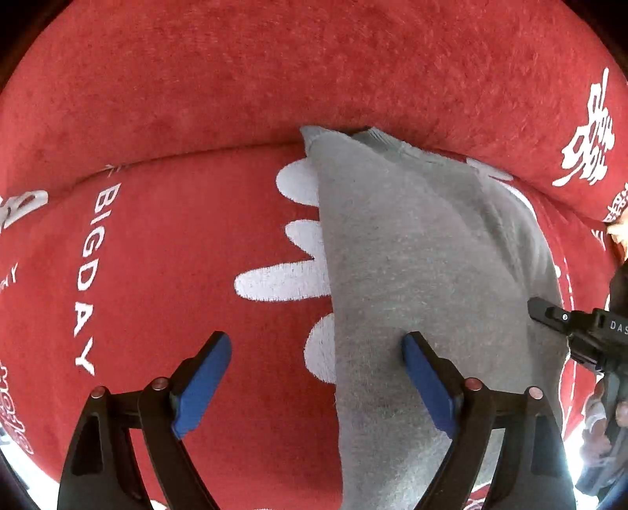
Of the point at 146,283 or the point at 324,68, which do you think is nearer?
the point at 324,68

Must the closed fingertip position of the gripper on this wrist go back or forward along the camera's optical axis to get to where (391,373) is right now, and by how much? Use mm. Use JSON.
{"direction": "back", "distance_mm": 23}

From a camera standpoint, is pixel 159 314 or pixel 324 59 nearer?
pixel 324 59

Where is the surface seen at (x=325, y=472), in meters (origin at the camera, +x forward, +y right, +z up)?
(0.124, 0.006, -0.145)

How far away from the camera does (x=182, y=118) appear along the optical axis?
0.437 ft

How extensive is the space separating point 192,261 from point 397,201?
0.149m

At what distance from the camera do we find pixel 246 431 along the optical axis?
129mm

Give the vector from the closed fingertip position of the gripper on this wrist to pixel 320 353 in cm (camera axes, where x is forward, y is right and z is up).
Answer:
(1.7, 0.3, -2.1)

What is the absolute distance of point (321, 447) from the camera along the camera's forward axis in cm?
13.0

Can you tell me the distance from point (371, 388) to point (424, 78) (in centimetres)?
18.7

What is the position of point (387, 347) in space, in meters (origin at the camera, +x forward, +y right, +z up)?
(0.113, 0.036, -0.041)

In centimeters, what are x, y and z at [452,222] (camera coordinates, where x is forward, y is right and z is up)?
(15.2, 9.7, 3.1)

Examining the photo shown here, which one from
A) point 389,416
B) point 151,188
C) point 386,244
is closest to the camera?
point 389,416

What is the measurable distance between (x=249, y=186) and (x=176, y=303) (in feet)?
0.355

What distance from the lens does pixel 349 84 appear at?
0.123 meters

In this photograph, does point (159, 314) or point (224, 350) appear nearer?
point (224, 350)

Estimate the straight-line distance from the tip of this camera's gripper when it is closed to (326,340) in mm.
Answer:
25

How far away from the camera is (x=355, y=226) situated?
0.140m

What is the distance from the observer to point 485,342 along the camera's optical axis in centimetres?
12.0

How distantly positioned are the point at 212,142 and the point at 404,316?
0.646ft

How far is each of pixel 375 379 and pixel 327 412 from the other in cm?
5.5

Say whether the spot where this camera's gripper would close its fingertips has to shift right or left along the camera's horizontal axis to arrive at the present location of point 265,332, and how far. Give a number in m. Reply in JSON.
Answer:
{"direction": "left", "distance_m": 0.033}

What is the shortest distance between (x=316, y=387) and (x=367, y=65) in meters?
0.205

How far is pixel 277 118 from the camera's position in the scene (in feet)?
0.510

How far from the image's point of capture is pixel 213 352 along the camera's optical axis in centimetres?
9.3

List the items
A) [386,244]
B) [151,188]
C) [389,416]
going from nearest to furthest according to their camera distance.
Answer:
1. [389,416]
2. [386,244]
3. [151,188]

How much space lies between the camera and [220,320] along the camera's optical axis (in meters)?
0.151
